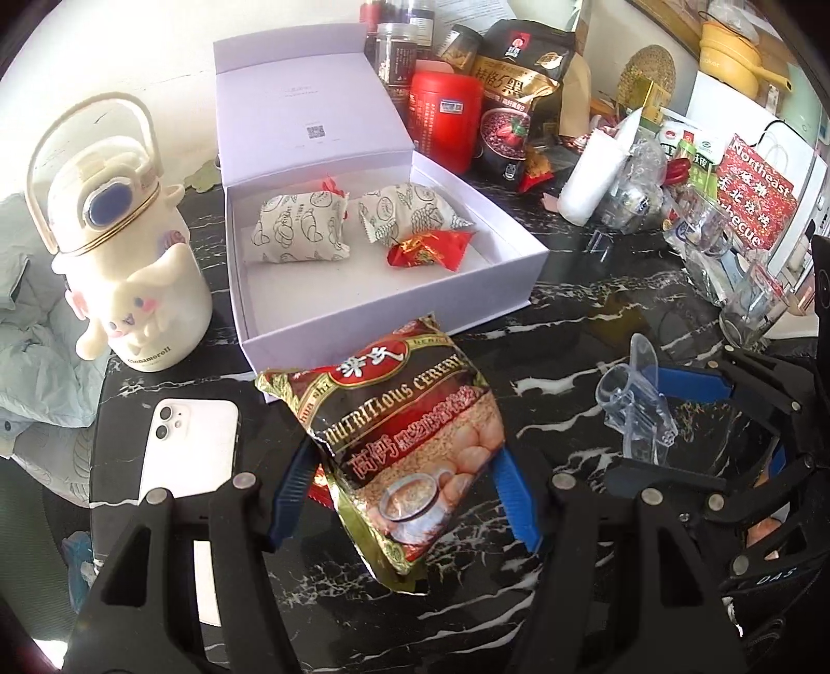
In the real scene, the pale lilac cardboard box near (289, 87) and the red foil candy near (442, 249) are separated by 31cm, point to point.
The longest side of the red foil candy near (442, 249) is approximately 6cm.
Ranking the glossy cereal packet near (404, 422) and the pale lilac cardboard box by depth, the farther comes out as the pale lilac cardboard box.
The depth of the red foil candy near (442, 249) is 25cm.
